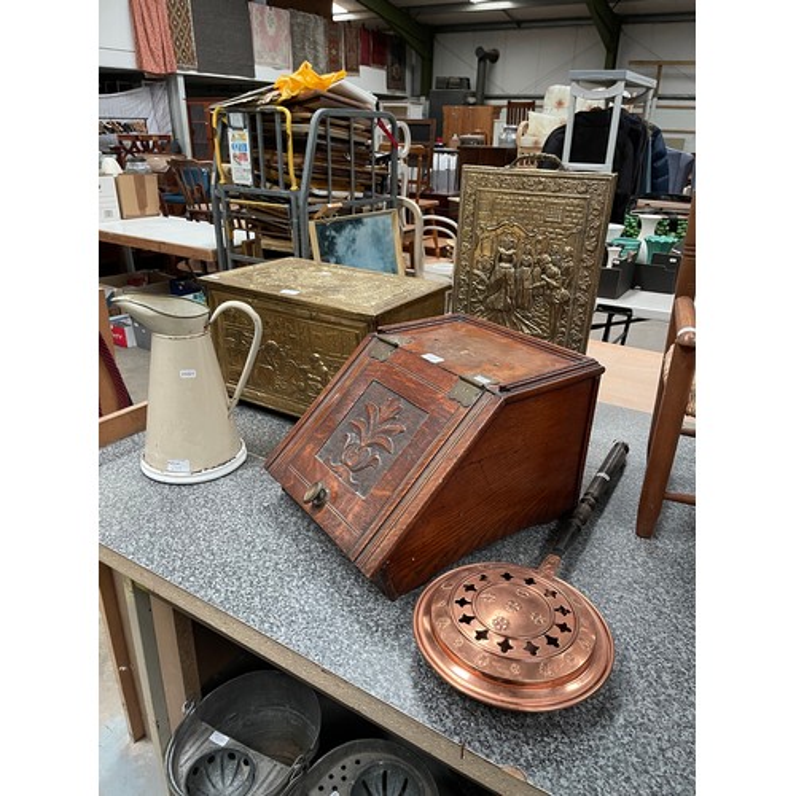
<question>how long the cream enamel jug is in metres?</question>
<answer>approximately 0.38 meters</answer>
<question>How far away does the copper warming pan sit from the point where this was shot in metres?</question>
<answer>approximately 1.29 meters</answer>
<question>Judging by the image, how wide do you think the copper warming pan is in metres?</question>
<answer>approximately 0.28 meters</answer>
